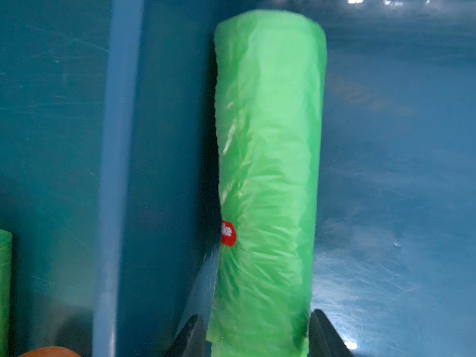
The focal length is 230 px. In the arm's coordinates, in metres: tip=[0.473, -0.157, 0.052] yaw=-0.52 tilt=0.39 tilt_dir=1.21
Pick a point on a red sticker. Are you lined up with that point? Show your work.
Red sticker: pixel (228, 230)
Spot straight below the gripper: (252, 316)
Gap right in the image ~ -0.009 m
Gap up in the image ~ 0.035 m
Image right, in the arm's axes = (cos(yaw), sin(yaw)) = (cos(-0.52), sin(-0.52)) = (0.868, -0.497)
Image up, in the arm's axes = (-sin(yaw), cos(yaw)) = (0.497, 0.868)
Move = gap right * image right + gap up * image up = -0.009 * (0.868, -0.497) + 0.035 * (0.497, 0.868) = (0.010, 0.035) m
Goal = tip + move = (0.473, -0.157) + (0.010, 0.035) = (0.483, -0.122) m
Length of the move = sqrt(0.010**2 + 0.035**2) = 0.036 m
Lined up (within 0.02 m)? 0.036 >= 0.02, so no
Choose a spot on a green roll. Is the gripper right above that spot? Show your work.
Green roll: pixel (271, 53)
Spot straight below the gripper: (252, 316)
Gap right in the image ~ 0.007 m
Gap up in the image ~ 0.092 m
Image right, in the arm's axes = (cos(yaw), sin(yaw)) = (cos(-0.52), sin(-0.52)) = (0.868, -0.497)
Image up, in the arm's axes = (-sin(yaw), cos(yaw)) = (0.497, 0.868)
Move = gap right * image right + gap up * image up = 0.007 * (0.868, -0.497) + 0.092 * (0.497, 0.868) = (0.052, 0.076) m
Goal = tip + move = (0.473, -0.157) + (0.052, 0.076) = (0.525, -0.081) m
Length of the move = sqrt(0.052**2 + 0.076**2) = 0.092 m
Lined up (within 0.02 m)? 0.092 >= 0.02, so no
